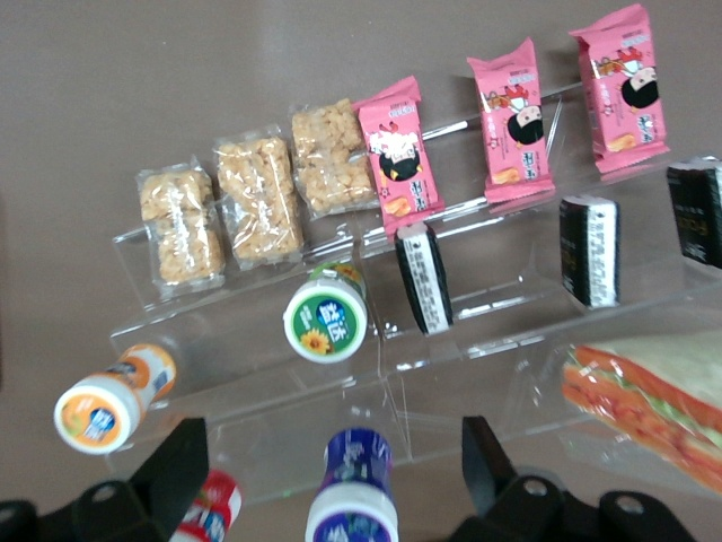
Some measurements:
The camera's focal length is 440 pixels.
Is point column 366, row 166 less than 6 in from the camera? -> Nope
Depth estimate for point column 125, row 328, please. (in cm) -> Close to 47.7 cm.
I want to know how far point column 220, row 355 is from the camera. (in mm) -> It's roughly 479 mm from the lens.
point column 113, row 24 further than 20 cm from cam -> Yep
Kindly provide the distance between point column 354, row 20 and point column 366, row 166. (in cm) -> I'd say 14.6 cm.
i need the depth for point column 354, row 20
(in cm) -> The depth is 40.6 cm.
